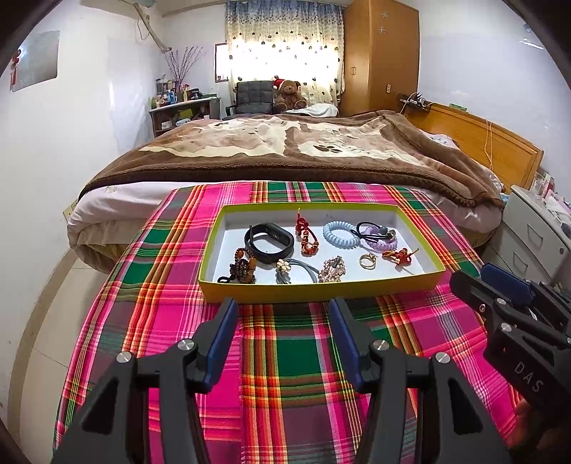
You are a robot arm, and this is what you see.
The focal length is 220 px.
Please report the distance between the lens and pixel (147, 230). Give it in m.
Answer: It's 0.305 meters away.
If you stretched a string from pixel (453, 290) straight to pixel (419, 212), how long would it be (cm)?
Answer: Somewhere around 30.6 centimeters.
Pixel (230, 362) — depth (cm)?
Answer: 16.7 centimeters.
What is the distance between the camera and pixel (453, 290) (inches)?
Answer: Roughly 4.5 inches.
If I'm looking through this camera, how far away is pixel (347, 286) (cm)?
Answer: It's 20.2 centimeters away.
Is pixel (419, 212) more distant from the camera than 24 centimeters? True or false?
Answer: True
